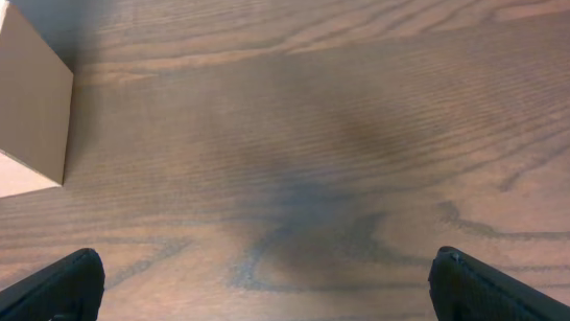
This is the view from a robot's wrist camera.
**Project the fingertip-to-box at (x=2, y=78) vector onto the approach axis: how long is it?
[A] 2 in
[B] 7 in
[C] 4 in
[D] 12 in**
B

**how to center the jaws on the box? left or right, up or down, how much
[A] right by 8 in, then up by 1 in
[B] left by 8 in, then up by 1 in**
B

